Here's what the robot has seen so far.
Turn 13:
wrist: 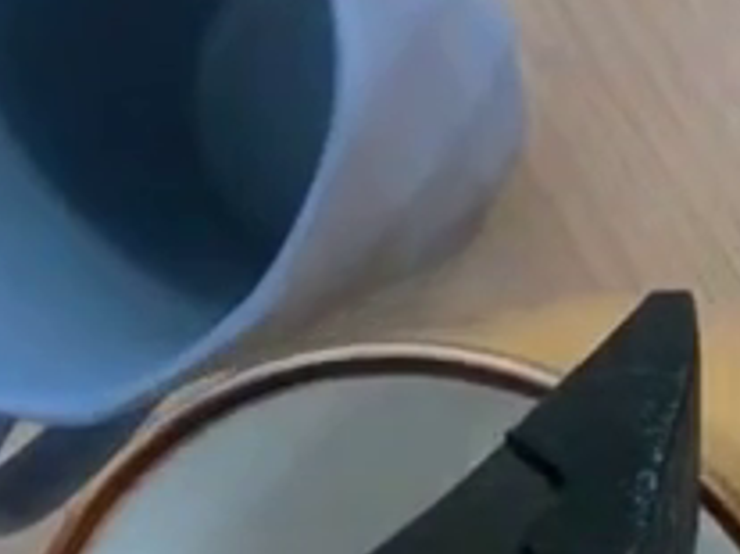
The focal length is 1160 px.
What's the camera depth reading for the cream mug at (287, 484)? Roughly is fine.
125 mm
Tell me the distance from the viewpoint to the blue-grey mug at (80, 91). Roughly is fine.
219 mm
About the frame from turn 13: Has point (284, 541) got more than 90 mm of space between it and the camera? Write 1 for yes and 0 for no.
1
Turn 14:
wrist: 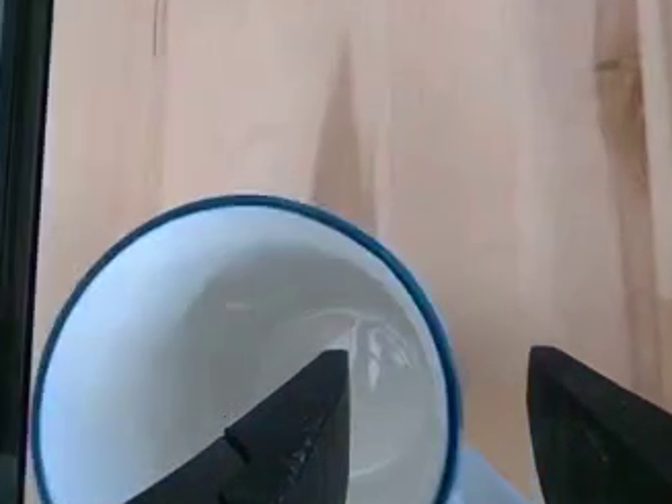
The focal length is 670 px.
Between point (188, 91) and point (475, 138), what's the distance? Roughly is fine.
111 mm
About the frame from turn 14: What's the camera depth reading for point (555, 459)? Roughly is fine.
88 mm
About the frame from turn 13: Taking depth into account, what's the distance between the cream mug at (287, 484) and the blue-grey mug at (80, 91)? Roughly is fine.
116 mm
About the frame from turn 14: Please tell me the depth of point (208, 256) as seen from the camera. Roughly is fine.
136 mm
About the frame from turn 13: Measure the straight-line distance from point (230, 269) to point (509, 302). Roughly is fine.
54 mm
